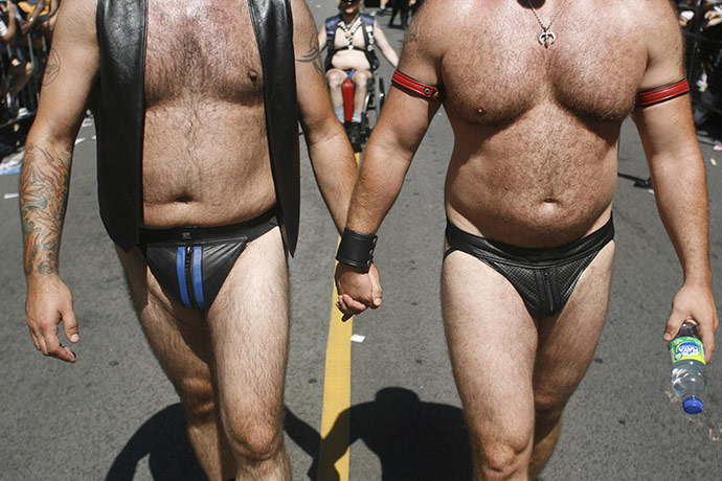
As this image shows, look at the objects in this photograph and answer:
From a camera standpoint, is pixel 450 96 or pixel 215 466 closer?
pixel 450 96

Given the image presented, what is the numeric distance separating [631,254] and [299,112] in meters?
4.13

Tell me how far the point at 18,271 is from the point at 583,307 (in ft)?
16.0

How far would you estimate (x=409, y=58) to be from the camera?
8.98ft

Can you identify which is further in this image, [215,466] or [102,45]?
[215,466]

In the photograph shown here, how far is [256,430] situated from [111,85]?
1268mm

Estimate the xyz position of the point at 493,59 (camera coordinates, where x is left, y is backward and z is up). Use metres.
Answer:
(-0.43, -2.59, 0.59)

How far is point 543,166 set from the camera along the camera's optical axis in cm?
269

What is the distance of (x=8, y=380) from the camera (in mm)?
4602

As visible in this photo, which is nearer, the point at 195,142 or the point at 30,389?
the point at 195,142

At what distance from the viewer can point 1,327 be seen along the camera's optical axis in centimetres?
527

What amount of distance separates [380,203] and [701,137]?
9.17 m

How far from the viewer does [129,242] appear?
289 cm

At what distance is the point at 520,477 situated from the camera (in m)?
2.70

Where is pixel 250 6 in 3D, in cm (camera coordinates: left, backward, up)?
(38, -275, 81)

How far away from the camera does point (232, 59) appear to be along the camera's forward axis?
2.74 metres

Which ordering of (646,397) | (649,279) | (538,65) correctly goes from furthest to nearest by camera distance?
1. (649,279)
2. (646,397)
3. (538,65)

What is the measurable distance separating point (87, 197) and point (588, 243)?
6.42 m

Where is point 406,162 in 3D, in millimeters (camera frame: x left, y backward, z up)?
(-167, -2906, 287)

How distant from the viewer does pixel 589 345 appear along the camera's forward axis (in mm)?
2945

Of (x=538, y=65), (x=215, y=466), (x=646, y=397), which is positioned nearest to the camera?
(x=538, y=65)

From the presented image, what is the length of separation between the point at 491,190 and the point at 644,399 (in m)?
2.11

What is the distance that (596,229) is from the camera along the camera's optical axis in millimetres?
2906
